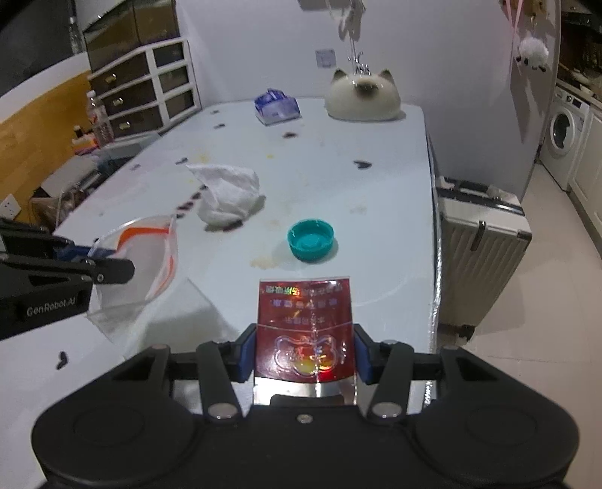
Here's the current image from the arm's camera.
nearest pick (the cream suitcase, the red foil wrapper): The red foil wrapper
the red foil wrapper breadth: 4.6 cm
